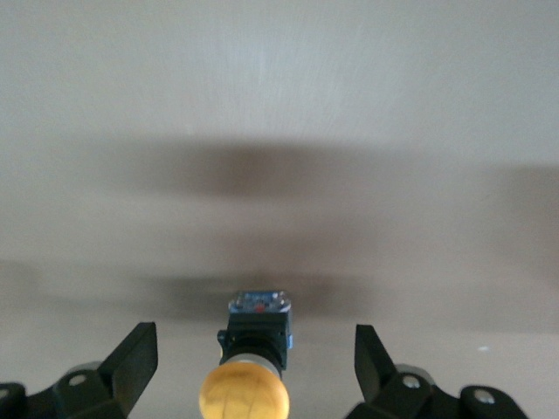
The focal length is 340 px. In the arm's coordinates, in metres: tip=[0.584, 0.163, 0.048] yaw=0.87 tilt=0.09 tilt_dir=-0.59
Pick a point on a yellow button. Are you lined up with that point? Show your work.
Yellow button: pixel (239, 390)
Where the gripper would land: (259, 333)
Error right in the picture ~ -0.007 m
Error up in the picture ~ -0.006 m
Picture right, in the arm's axes = (cos(yaw), sin(yaw)) = (cos(0.87), sin(0.87)) = (0.645, 0.764)
Picture up, in the arm's axes = (-sin(yaw), cos(yaw)) = (-0.764, 0.645)
Move = error right * picture right + error up * picture up = -0.007 * (0.645, 0.764) + (-0.006) * (-0.764, 0.645) = (0.000, -0.009) m
Goal = tip + move = (0.584, 0.163) + (0.000, -0.009) = (0.584, 0.154) m
Distance to move = sqrt(0.000**2 + (-0.009)**2) = 0.009 m
Lined up (within 0.02 m)? 0.009 < 0.02, so yes
